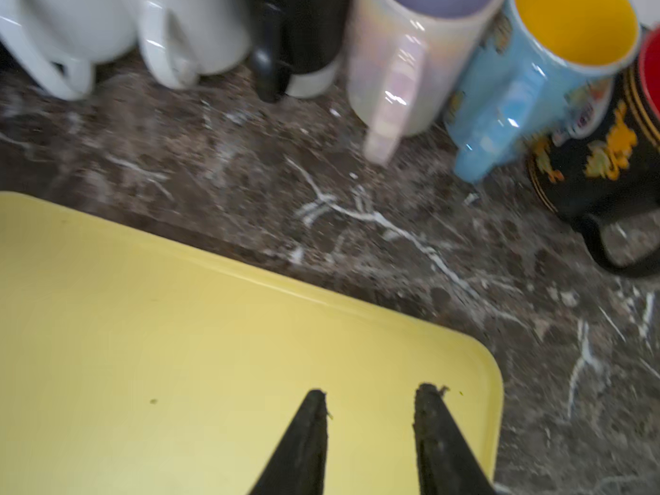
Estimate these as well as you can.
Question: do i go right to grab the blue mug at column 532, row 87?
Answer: Yep

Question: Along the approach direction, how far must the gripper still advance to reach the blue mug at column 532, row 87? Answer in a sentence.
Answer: The blue mug at column 532, row 87 lies ahead of the gripper tips, along the gripper axis, by 13.1cm.

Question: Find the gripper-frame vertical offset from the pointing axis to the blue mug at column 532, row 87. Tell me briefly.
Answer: It's 6.9cm up in the gripper's frame.

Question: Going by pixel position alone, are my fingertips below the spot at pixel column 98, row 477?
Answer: Nope.

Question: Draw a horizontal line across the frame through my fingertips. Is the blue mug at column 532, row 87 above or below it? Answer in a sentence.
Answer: In the frame, the blue mug at column 532, row 87 is above the fingertips.

